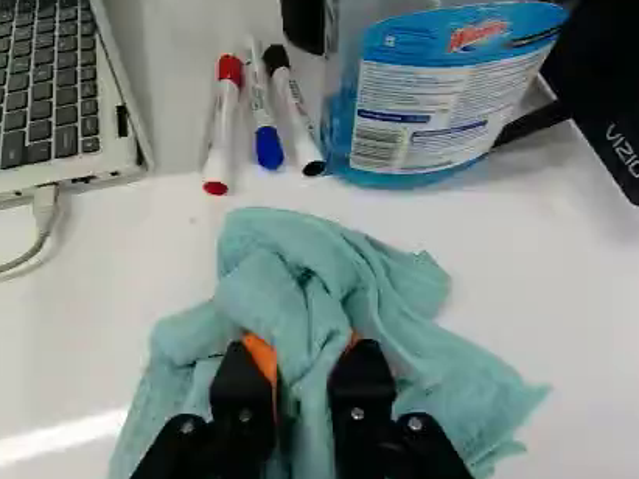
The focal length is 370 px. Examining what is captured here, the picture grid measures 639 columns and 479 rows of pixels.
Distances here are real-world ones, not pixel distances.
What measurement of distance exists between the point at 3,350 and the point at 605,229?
1.238 ft

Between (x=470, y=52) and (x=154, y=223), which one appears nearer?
(x=470, y=52)

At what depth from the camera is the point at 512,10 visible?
0.157m

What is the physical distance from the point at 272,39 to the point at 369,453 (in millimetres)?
320

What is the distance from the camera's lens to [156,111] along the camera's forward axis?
0.938ft

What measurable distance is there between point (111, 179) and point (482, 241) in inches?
9.83

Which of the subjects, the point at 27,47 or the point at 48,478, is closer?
the point at 48,478

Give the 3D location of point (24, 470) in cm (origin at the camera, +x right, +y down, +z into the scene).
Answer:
(-15.2, 11.9, 17.4)

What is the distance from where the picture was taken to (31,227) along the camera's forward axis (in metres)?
0.236

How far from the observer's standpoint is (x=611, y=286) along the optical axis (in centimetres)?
23.1

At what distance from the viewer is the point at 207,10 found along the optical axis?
1.120ft

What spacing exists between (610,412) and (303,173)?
0.225m

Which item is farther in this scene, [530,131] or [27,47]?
[27,47]

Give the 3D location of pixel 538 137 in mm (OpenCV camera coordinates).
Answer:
(159, -73, 283)

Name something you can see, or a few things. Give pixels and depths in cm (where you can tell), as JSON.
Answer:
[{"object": "teal-green towel", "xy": [330, 268]}, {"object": "open laptop", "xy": [25, 66], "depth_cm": 28.5}]

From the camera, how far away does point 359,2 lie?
163 millimetres

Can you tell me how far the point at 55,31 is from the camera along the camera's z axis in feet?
1.002

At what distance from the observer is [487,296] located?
0.226 m
